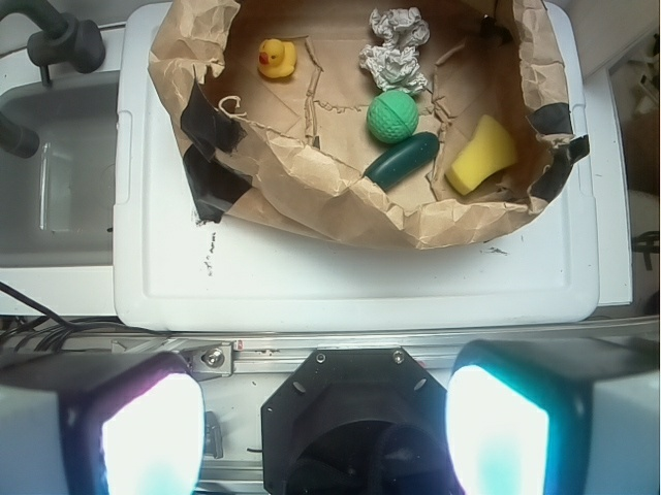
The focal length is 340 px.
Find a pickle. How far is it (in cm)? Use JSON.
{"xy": [402, 159], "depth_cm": 26.0}
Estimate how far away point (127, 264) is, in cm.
26.7
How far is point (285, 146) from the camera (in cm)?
16.3
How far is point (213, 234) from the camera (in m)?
0.27
